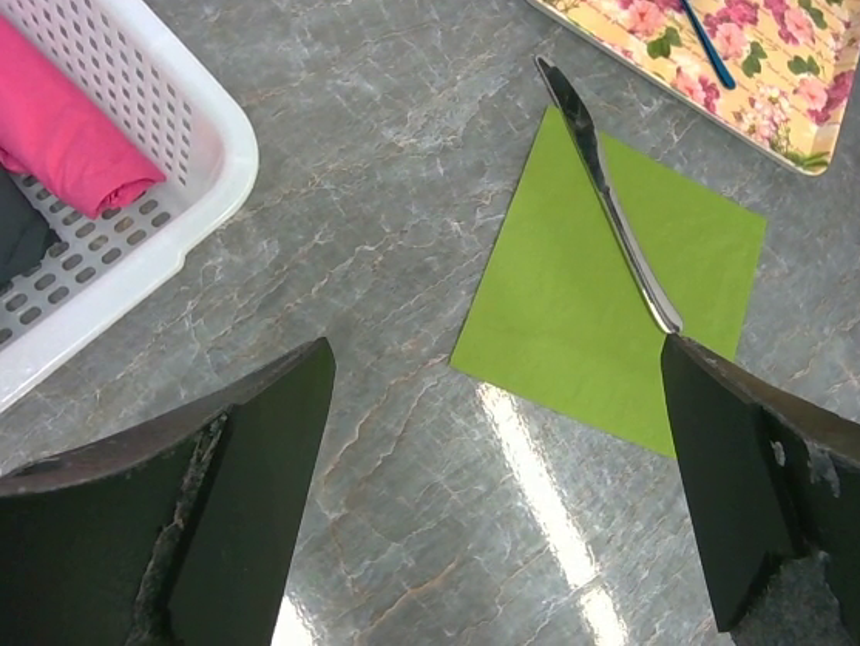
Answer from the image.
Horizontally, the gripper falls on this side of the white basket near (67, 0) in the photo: right
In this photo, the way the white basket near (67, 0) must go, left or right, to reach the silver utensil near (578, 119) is right.
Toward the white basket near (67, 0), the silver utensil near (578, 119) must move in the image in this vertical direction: up.
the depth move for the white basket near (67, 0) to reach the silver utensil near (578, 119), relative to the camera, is farther
